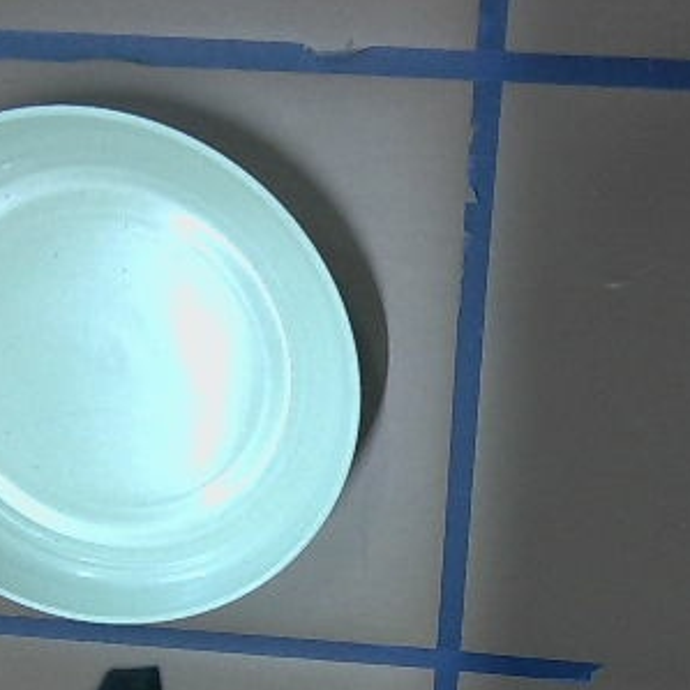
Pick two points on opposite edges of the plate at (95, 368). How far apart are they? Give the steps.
Actual size ≈ 19.7 cm
Opposite edges: (94, 109), (94, 619)
Size in pixels = 619 - 109 = 510 px
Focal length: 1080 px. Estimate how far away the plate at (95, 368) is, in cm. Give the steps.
Distance from the camera = focal length × actual size / size in pixels = 1080 × 19.7 / 510 = 41.7 cm
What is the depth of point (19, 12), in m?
0.37
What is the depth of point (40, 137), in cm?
37.2
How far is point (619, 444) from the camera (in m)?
0.41
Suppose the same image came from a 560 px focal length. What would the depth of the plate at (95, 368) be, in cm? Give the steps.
Distance from the camera = focal length × actual size / size in pixels = 560 × 19.7 / 510 = 21.6 cm
